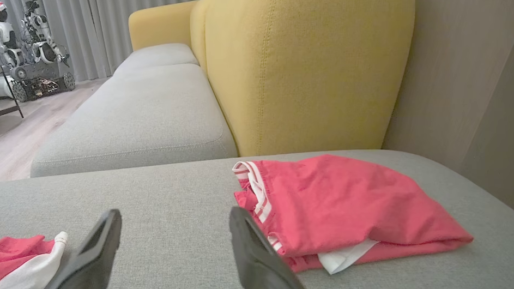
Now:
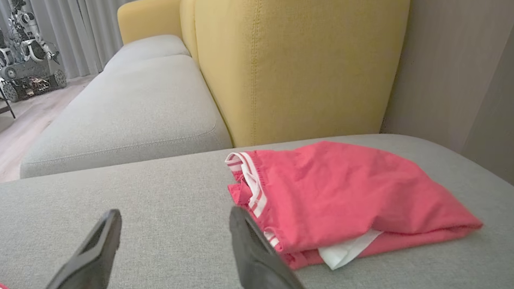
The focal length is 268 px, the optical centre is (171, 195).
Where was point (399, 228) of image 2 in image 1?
[394, 238]
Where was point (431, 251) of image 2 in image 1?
[423, 261]
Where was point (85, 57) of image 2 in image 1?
[95, 61]
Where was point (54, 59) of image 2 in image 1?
[64, 61]
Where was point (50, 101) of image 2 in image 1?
[59, 102]
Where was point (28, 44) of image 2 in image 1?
[39, 46]
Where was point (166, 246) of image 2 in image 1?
[175, 246]
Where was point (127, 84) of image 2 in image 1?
[137, 90]
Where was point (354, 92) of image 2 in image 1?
[357, 109]
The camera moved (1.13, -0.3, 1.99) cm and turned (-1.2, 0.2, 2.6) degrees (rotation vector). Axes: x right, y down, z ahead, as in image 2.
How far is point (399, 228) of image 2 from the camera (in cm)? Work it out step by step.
In image 1: (394, 238)
Lens distortion: too large to triangulate
Depth ≈ 25.0 cm
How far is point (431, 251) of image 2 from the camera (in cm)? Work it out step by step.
In image 1: (423, 261)
Lens distortion: too large to triangulate
Depth ≈ 24.2 cm
